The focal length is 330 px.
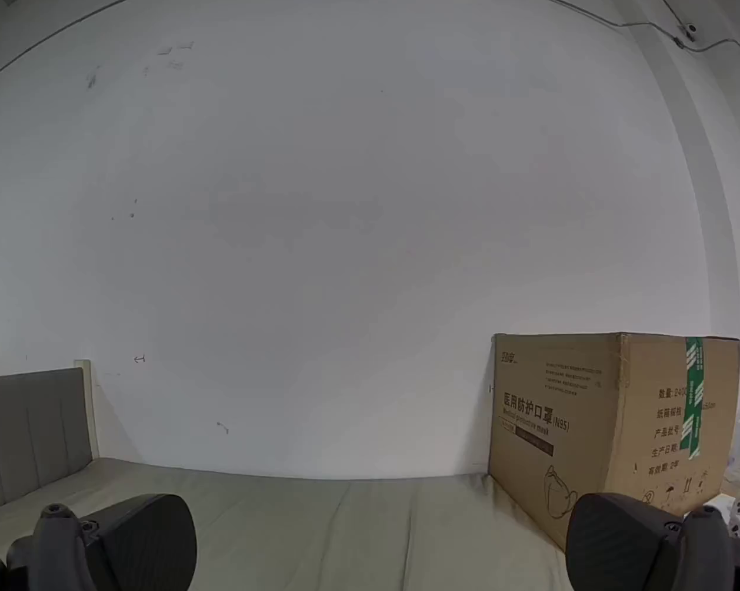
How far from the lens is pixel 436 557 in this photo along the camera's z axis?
1.796 feet

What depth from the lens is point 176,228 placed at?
109.7cm

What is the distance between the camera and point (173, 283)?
107.0 cm

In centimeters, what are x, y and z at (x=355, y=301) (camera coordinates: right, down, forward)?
(-4.7, 1.8, 109.3)

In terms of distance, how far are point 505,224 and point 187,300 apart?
3.821ft

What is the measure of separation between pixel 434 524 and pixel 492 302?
2.441 feet

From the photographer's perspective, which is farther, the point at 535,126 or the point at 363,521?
the point at 535,126

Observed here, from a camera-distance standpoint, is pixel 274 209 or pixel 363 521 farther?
pixel 274 209

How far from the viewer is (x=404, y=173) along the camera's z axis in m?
1.161

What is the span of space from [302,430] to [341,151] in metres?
0.991

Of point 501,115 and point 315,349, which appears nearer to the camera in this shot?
point 315,349

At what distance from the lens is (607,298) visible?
1.126 m

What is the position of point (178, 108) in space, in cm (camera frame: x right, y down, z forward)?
(-81.6, -83.7, 116.5)

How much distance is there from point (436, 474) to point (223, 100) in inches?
65.93

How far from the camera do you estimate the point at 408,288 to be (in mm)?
1108

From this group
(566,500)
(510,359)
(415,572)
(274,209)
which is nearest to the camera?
(415,572)

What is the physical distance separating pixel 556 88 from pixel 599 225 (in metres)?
0.716

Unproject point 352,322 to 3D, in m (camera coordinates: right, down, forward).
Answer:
(-0.057, 0.088, 1.083)

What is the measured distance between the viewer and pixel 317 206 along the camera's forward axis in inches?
44.48

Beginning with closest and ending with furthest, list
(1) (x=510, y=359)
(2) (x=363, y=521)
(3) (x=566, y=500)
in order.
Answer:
(3) (x=566, y=500), (2) (x=363, y=521), (1) (x=510, y=359)

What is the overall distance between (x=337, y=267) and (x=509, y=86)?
1129mm

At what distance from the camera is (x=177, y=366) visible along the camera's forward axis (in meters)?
1.032

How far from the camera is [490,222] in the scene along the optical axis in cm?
115.0
